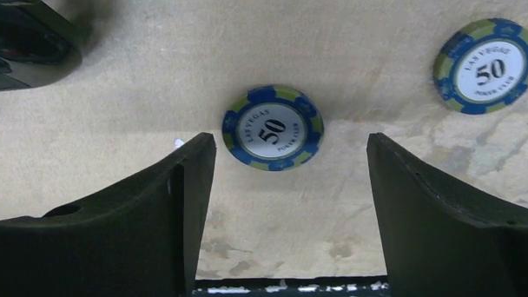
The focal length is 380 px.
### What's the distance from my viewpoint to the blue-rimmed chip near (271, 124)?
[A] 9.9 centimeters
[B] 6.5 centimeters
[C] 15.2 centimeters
C

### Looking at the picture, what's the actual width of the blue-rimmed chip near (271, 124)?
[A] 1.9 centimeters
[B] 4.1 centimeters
B

